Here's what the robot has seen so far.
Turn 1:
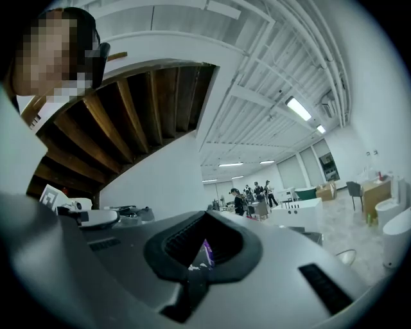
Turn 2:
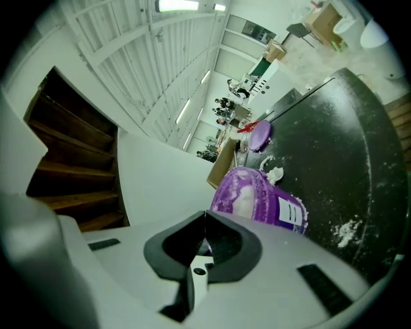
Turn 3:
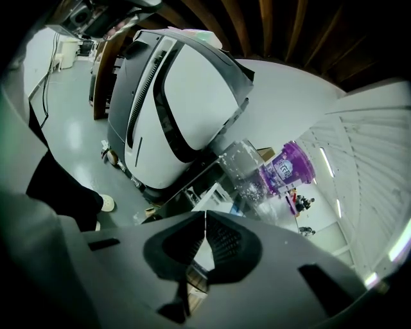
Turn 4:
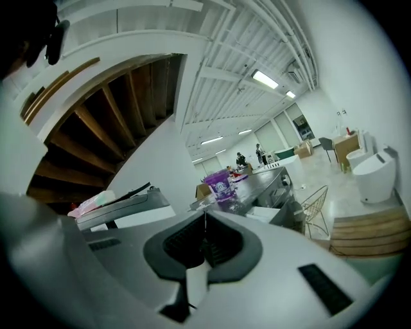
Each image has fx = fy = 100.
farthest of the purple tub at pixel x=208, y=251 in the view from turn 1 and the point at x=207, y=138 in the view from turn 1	the point at x=207, y=138 in the view from turn 1
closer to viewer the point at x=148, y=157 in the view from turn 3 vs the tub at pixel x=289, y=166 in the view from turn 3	the tub at pixel x=289, y=166 in the view from turn 3
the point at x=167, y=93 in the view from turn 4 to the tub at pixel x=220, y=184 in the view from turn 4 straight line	1.739 metres
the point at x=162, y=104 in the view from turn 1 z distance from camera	1.007 metres
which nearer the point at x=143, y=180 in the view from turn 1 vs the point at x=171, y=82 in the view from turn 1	the point at x=171, y=82 in the view from turn 1
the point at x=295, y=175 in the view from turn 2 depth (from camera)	0.192 metres
